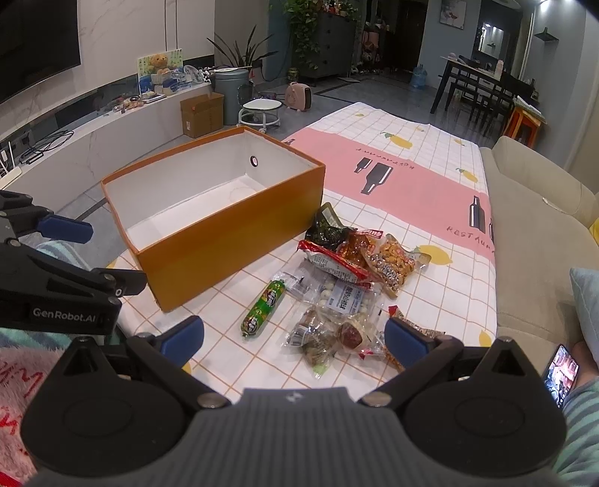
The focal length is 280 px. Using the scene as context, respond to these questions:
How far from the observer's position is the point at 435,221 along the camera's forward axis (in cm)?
52.2

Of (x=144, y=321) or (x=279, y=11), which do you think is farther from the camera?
(x=279, y=11)

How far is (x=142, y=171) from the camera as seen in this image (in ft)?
1.321

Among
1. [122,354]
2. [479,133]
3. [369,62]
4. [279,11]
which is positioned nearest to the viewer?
[122,354]

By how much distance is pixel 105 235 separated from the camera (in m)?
0.988

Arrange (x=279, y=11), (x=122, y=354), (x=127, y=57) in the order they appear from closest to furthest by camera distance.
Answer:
(x=122, y=354)
(x=127, y=57)
(x=279, y=11)

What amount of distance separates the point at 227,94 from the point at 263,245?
166.4 cm

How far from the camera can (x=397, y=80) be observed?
3.942 meters

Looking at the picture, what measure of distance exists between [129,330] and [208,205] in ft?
0.901

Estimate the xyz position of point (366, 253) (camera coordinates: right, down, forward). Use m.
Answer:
(0.107, 0.002, 0.417)

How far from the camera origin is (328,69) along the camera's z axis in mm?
2947

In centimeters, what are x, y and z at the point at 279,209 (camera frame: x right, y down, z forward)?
(-2.2, -5.9, 38.7)

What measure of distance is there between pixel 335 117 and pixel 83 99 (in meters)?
1.511

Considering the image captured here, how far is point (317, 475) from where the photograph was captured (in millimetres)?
35

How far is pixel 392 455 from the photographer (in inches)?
1.50

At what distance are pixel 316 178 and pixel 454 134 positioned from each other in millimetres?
2673

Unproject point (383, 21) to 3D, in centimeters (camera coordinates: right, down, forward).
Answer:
(174.0, -455.5, 393.6)

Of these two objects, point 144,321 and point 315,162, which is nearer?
point 144,321

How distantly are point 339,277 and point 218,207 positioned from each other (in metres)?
0.274

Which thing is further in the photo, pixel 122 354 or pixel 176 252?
pixel 176 252

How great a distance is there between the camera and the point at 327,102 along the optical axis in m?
2.370

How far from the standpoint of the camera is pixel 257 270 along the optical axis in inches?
15.92

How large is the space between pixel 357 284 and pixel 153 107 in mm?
1651
